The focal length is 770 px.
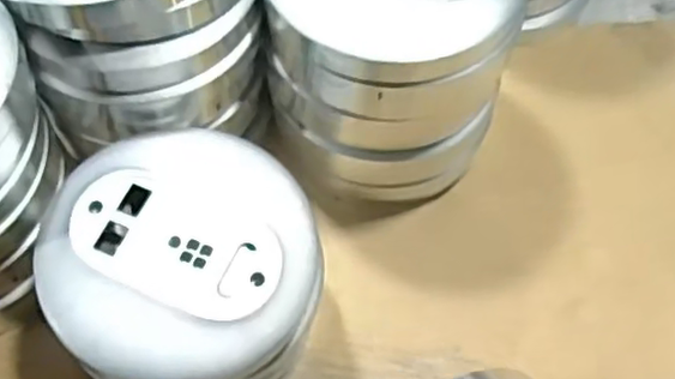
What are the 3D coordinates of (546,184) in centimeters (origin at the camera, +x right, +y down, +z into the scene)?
(13.0, -0.1, 49.9)

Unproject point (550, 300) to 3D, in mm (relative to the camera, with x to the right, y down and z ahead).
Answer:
(125, 67, 461)

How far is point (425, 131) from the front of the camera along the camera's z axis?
0.447 m

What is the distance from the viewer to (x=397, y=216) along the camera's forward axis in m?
0.489

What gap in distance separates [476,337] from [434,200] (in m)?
0.094

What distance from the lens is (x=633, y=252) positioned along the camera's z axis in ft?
1.578

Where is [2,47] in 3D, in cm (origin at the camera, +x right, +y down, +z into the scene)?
(-15.4, -6.4, 35.3)

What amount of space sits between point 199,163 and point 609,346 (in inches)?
10.03

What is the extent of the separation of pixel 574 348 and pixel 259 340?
0.198 m

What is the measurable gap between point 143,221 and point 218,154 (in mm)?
52

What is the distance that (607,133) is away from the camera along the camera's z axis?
1.689ft

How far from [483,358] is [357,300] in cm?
8.0

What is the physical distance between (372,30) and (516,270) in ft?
0.566

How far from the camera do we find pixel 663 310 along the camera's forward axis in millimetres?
461

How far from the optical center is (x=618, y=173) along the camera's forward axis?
0.503 m

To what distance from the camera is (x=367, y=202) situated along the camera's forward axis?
0.491 m

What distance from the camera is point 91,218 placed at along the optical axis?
14.49 inches

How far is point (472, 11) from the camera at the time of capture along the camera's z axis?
0.399m
